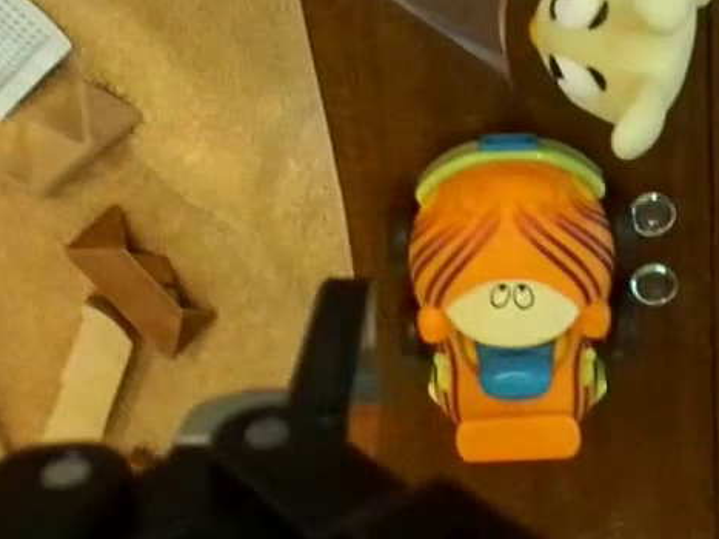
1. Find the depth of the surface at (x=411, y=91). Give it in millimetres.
Somewhere near 451 mm.
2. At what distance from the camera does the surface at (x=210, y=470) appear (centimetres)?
The depth is 11.7 cm.
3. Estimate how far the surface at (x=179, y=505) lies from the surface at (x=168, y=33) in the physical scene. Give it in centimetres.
Roughly 35.1 cm in a straight line.
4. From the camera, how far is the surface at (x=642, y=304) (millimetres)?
Looks like 483 mm.
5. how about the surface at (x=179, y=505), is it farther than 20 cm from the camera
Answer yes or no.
No.
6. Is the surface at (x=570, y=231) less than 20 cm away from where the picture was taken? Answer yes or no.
No.
